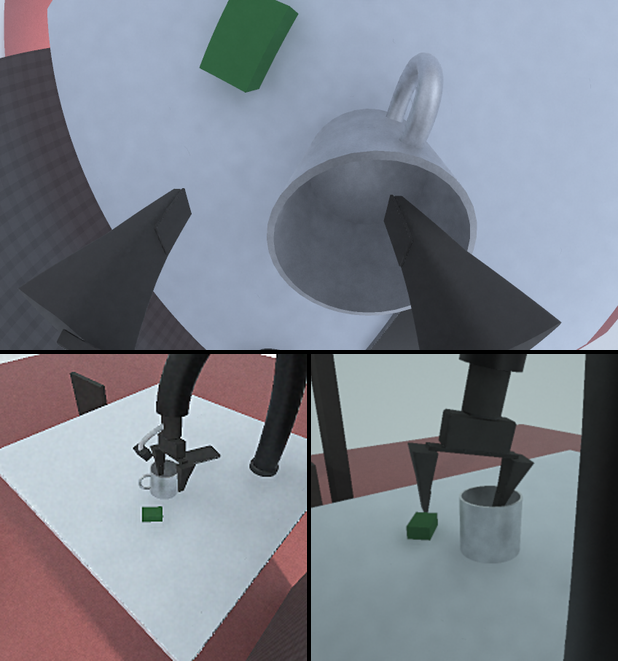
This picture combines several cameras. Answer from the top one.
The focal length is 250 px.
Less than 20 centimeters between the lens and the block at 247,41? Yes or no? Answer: yes
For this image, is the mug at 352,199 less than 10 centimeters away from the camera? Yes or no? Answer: no
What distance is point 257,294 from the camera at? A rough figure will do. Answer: approximately 25 centimeters
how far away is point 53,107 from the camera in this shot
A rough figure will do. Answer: approximately 27 centimeters
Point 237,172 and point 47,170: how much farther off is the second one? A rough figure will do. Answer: approximately 8 centimeters
